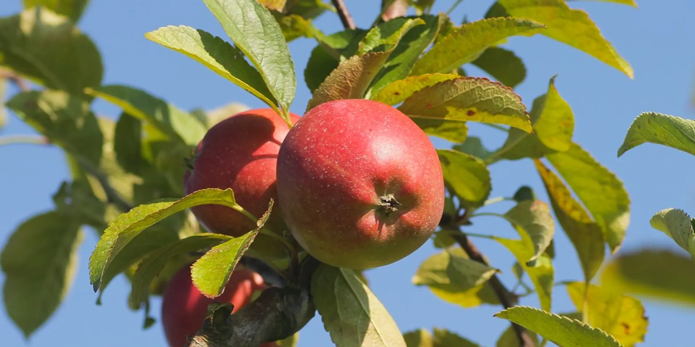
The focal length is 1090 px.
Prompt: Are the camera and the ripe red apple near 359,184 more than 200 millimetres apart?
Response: yep

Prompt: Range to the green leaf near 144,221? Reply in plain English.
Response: Looking through the camera, the green leaf near 144,221 is about 435 millimetres away.

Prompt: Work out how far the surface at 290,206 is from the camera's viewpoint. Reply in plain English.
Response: The depth at the surface at 290,206 is 454 millimetres.

